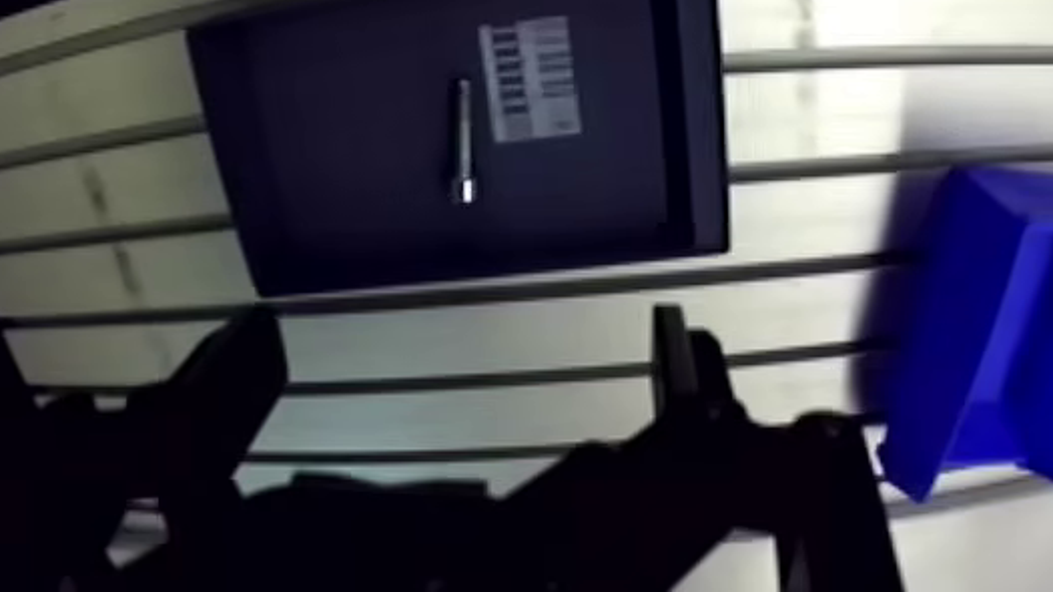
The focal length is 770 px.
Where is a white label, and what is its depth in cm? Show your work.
Pixel: (526, 45)
Endpoints: (522, 20), (537, 137)
Apparent span = √((537 − 522)² + (137 − 20)²) = 118 px
Real span ≈ 4.9 cm
Depth = focal length × real span ÷ apparent span = 770 × 4.9 ÷ 118 = 32.0 cm
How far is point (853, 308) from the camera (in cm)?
36.4
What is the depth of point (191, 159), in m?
0.325
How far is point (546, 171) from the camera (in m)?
0.324
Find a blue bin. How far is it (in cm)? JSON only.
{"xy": [1049, 263], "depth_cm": 35.5}
